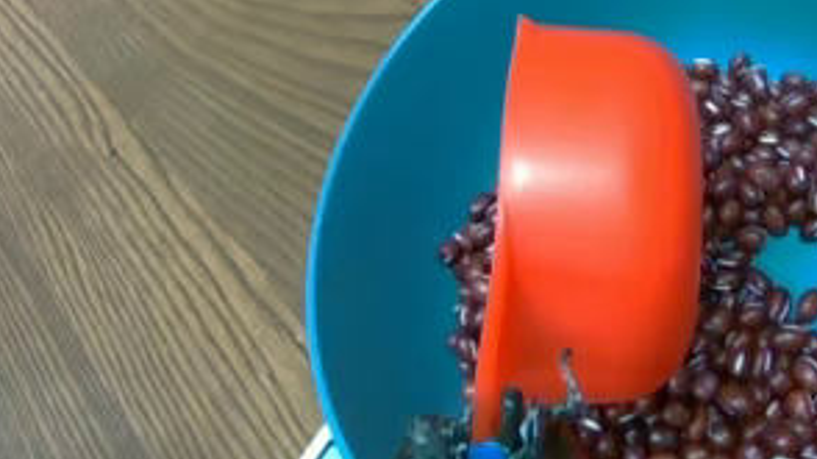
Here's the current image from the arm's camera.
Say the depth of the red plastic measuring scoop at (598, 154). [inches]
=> 5.0 inches, roughly.
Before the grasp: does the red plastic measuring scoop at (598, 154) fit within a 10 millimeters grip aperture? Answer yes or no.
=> No.
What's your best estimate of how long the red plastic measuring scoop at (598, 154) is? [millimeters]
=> Roughly 55 millimeters.
